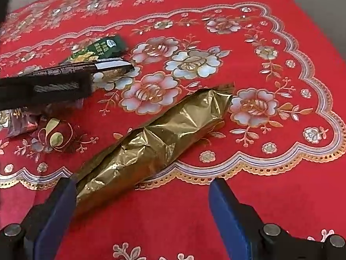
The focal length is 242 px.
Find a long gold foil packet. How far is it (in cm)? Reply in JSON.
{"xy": [156, 143], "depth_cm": 18.0}
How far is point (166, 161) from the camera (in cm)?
18.3
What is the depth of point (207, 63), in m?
0.252
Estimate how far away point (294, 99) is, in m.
0.193
